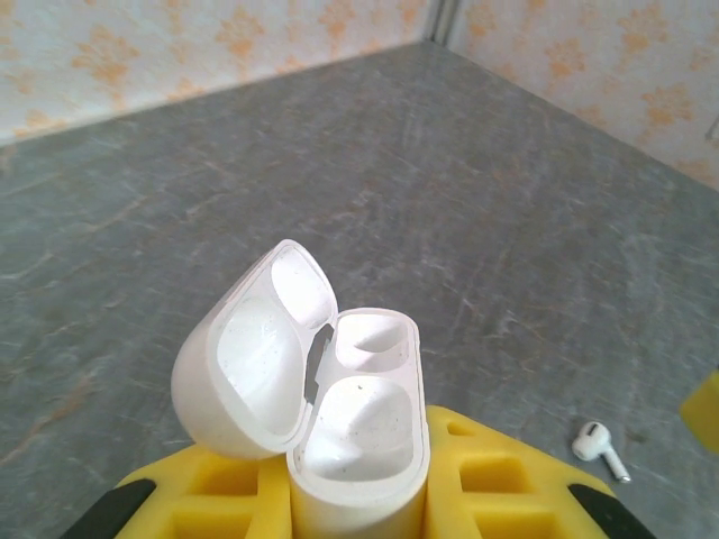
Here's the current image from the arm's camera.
**How far does the camera sit from the white charging case at (360,432)?
A. 2.9 inches B. 4.1 inches C. 2.0 inches**
A. 2.9 inches

**Compare point (631,429) with point (280,373): which one is closer to the camera?
A. point (631,429) B. point (280,373)**
B. point (280,373)

**Let me know the depth of point (289,421).
A. 2.6 inches B. 5.6 inches**
A. 2.6 inches

